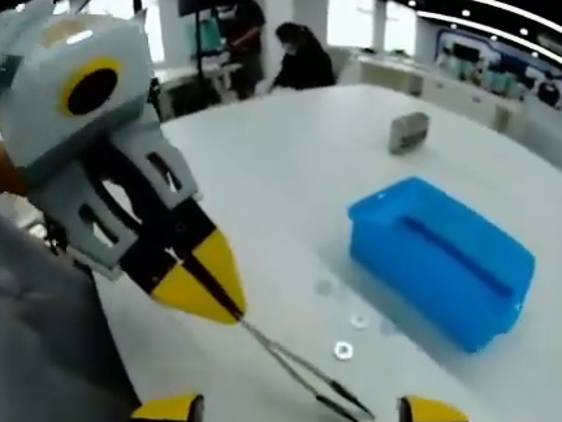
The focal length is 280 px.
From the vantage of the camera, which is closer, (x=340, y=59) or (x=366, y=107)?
(x=366, y=107)

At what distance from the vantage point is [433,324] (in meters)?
0.20

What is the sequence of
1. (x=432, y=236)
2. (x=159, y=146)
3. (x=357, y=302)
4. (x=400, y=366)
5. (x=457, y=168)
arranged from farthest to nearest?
(x=457, y=168)
(x=432, y=236)
(x=357, y=302)
(x=400, y=366)
(x=159, y=146)

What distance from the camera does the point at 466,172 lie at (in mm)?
437

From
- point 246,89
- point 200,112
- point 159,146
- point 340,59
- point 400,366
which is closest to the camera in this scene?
point 159,146

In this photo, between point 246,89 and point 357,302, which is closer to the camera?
point 357,302

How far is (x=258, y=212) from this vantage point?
12.97 inches

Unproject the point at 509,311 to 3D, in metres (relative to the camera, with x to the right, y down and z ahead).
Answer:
(0.179, 0.069, 0.150)

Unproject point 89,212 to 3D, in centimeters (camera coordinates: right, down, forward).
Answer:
(-9.3, -0.4, 11.2)

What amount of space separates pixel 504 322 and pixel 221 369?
214 mm

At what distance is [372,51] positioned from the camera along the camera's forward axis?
4289 millimetres

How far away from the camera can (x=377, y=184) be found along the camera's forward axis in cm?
38.1

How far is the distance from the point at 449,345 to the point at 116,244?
0.25 m

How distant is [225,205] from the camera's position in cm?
34.7

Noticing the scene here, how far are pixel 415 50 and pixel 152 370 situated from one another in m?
6.38

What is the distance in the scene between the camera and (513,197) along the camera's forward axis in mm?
379

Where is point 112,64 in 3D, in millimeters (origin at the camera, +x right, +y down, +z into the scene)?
(-70, -66, 89)

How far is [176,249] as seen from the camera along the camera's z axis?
0.14 m

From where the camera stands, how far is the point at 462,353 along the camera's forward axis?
0.17 metres

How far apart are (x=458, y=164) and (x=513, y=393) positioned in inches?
17.31

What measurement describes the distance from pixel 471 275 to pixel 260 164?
33.3 centimetres

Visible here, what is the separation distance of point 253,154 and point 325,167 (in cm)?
12.8

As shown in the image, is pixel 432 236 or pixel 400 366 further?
pixel 432 236
